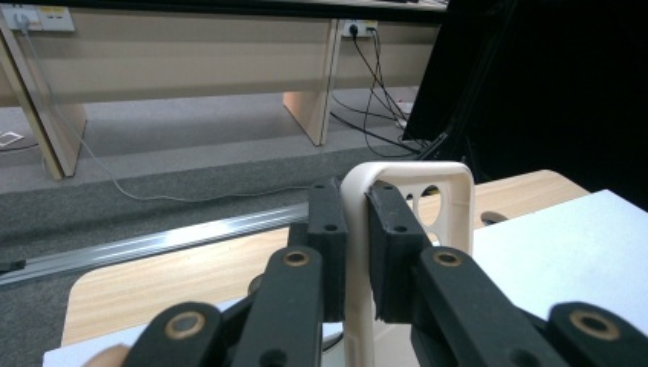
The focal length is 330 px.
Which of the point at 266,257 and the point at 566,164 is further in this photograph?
the point at 566,164

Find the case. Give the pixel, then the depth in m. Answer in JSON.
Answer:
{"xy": [450, 201], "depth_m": 0.173}

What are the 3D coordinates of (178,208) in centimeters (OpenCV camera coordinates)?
(-61.2, 10.4, 139.1)

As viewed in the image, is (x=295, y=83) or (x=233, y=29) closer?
(x=233, y=29)

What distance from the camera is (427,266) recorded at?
0.068m

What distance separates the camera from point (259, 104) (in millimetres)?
2268

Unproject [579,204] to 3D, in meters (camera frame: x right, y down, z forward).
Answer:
(0.418, 0.033, 0.537)

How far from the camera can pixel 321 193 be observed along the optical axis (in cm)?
10.1

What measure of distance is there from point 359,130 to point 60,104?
152.3cm

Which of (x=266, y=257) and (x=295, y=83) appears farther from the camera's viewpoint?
(x=295, y=83)

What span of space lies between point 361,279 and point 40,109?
163.0 centimetres

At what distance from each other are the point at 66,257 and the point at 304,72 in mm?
1223

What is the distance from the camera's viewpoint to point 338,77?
1.681m

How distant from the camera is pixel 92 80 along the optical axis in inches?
50.46

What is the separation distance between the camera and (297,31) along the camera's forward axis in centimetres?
146.9

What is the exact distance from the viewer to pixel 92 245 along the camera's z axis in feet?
3.926

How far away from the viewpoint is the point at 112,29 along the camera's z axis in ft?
3.959

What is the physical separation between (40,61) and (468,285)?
1599 millimetres
